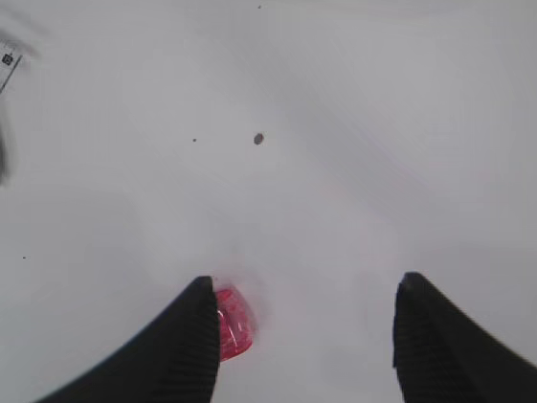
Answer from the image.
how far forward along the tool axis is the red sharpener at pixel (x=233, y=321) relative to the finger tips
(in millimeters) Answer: approx. 120 millimeters
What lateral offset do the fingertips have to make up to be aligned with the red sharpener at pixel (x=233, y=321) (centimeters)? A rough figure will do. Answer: left: 4 centimeters
